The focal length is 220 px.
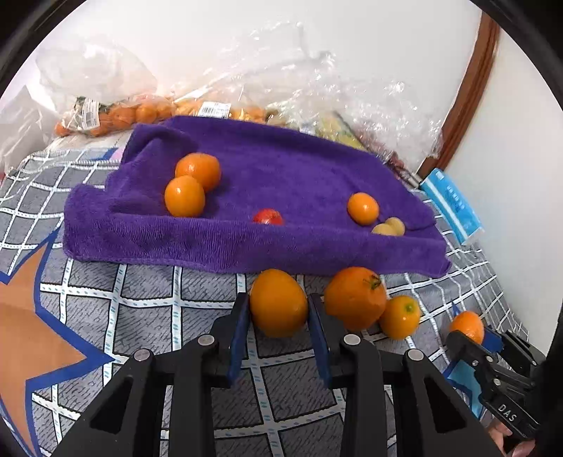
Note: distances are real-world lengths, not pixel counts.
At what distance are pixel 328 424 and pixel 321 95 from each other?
0.439 metres

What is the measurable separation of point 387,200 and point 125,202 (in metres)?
0.297

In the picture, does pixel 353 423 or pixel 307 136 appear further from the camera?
pixel 307 136

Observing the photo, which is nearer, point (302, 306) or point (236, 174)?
point (302, 306)

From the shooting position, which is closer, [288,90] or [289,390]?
[289,390]

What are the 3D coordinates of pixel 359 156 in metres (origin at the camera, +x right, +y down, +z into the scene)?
(0.133, -0.142, 0.316)

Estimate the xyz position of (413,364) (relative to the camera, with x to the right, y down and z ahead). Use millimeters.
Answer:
(49, 43, 58)

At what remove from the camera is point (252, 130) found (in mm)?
264

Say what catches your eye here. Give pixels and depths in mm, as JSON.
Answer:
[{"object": "grey checked bedcover", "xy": [147, 291], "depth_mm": 113}, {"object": "oval orange fruit", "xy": [278, 303], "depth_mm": 104}, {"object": "purple towel", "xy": [281, 183], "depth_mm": 231}, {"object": "smaller yellow-orange fruit", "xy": [400, 317], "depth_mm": 128}, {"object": "small red fruit", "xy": [268, 217], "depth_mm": 156}, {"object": "bigger stemmed orange", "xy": [354, 298], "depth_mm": 122}]

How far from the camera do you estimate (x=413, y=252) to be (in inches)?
7.21

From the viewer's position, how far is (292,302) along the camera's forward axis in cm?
10.6

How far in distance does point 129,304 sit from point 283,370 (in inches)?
3.84

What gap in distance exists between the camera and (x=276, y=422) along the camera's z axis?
0.082 metres

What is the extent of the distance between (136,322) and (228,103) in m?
0.343

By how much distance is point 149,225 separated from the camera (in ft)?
0.350

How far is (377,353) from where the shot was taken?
0.067 m

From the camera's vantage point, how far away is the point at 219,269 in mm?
134

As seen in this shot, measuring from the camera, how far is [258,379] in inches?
3.89
